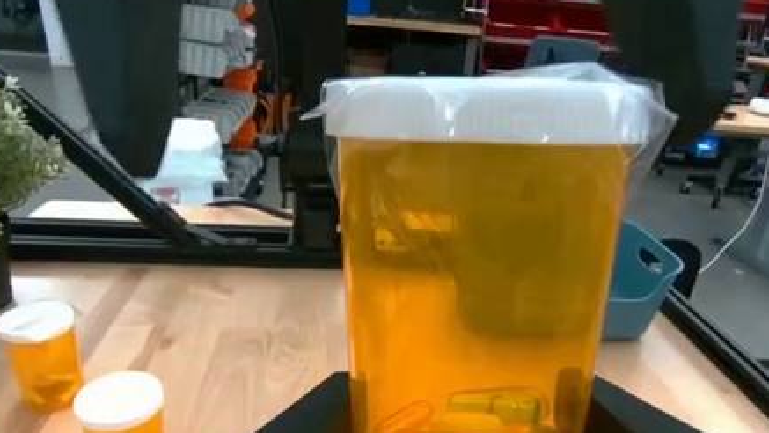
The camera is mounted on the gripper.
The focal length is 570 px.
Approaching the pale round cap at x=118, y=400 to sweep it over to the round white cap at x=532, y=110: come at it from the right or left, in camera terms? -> Left.
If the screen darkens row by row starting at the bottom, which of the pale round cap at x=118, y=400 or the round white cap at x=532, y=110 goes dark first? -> The pale round cap.
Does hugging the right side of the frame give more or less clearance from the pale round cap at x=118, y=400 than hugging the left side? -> More.
